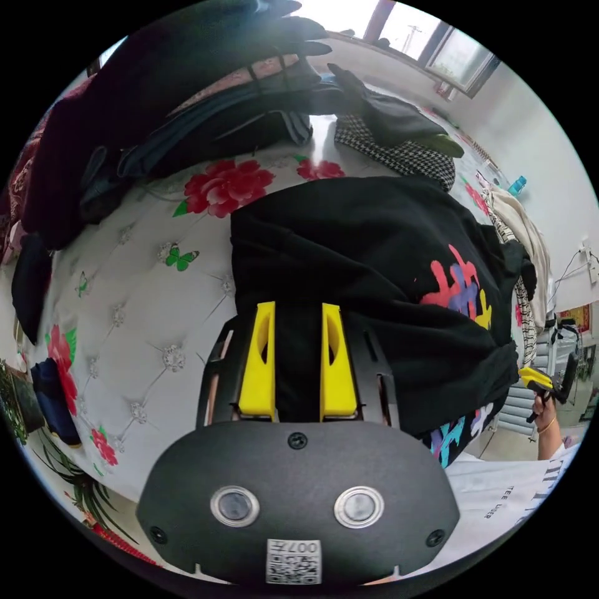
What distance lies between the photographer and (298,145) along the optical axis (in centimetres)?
30.8

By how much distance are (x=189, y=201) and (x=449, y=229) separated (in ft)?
1.70

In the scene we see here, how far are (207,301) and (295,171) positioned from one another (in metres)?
0.29

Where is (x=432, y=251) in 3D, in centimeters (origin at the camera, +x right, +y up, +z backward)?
(20.8, 8.4, -22.6)

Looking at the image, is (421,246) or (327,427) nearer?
(327,427)

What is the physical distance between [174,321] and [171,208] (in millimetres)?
214

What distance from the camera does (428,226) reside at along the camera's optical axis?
0.791ft

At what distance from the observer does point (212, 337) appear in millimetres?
219

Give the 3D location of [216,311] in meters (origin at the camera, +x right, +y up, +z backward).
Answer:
(-0.118, -0.010, -0.226)

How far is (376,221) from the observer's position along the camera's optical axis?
22.7cm

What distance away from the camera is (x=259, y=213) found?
8.75 inches

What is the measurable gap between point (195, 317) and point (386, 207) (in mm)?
334

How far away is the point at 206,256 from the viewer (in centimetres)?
23.8

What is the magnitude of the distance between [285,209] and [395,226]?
0.16 metres

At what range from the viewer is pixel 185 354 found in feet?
0.69

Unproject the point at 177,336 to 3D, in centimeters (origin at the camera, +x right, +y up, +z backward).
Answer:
(-17.8, -4.5, -21.2)

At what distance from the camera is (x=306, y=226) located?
22.0 centimetres

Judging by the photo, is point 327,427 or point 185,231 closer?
point 327,427

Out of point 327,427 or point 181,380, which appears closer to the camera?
point 327,427

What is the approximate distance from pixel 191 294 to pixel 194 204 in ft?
0.56

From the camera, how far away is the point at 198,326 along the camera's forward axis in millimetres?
219
